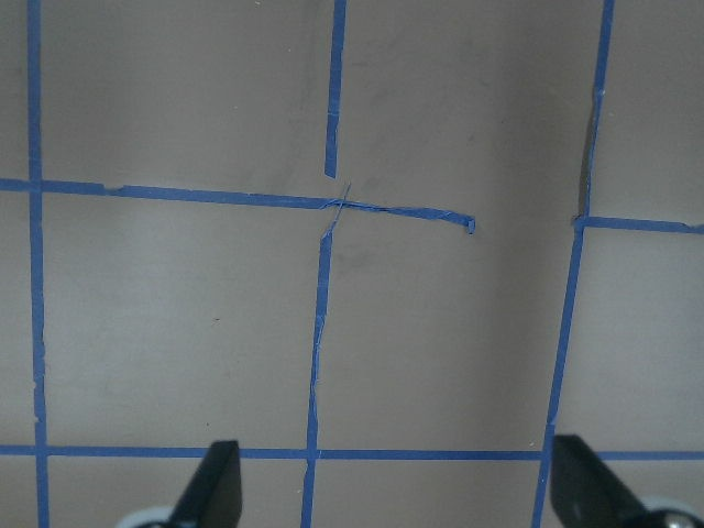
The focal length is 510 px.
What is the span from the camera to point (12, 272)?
16.97 inches

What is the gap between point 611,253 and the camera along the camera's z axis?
1.591 feet

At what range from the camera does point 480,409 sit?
49.8cm

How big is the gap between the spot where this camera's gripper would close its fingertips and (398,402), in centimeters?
33.6

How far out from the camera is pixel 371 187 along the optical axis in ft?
1.480

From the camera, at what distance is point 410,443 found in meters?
0.496

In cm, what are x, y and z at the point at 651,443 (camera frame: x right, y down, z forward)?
(30.7, 18.4, 52.4)

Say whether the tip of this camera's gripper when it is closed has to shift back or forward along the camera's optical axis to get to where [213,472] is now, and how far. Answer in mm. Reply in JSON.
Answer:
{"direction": "back", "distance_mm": 34}

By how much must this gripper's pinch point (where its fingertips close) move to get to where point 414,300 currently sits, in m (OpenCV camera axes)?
(0.044, -0.025, 0.312)

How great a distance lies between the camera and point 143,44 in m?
0.413

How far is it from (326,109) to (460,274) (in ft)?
0.625

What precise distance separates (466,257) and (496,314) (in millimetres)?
62

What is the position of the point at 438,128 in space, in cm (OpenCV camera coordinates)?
(7.5, -12.1, 44.8)

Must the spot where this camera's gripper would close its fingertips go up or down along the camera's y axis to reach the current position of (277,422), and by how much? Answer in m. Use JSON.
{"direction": "down", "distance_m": 0.090}

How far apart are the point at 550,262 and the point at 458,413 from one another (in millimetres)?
169

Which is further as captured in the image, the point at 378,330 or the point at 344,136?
the point at 378,330

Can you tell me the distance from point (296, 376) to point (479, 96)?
30.0 cm

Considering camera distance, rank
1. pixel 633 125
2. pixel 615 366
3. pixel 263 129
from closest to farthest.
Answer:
pixel 263 129
pixel 633 125
pixel 615 366

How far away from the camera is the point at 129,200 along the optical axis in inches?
17.00

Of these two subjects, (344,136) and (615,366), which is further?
(615,366)

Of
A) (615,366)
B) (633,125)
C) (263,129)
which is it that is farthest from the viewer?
(615,366)

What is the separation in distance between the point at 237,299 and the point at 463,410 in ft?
0.792

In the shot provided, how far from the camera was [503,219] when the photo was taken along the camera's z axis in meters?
0.468

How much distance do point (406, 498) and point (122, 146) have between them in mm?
418

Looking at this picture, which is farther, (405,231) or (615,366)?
(615,366)

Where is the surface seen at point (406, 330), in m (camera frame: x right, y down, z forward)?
(0.049, 0.061, 0.476)

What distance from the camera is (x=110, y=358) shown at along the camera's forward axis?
0.452m
